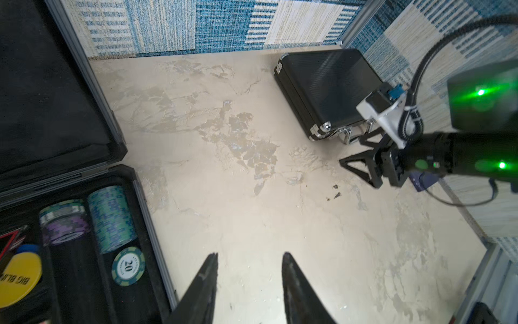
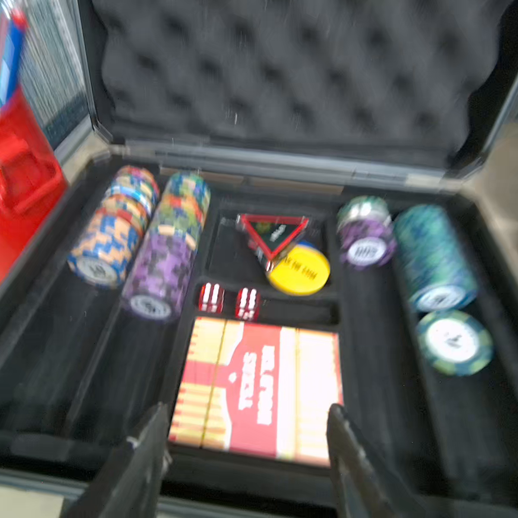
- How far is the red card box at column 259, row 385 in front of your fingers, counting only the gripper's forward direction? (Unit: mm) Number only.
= 52
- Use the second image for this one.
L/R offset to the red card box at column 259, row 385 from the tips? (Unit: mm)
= 7 right
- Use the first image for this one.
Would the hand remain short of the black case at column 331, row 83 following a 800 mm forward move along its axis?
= No.
